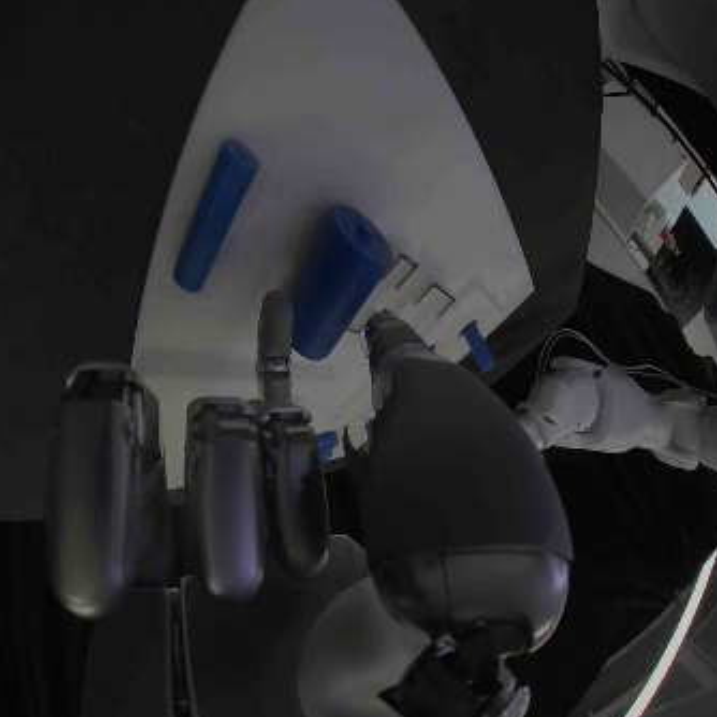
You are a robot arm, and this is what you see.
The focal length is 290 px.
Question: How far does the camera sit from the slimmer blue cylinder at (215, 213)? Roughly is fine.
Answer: Its depth is about 8 cm.

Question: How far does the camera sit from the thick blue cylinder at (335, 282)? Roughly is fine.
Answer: Its depth is about 11 cm.

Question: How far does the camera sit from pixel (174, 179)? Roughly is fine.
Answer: Its depth is about 8 cm.

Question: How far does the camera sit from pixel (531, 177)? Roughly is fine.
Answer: Its depth is about 17 cm.

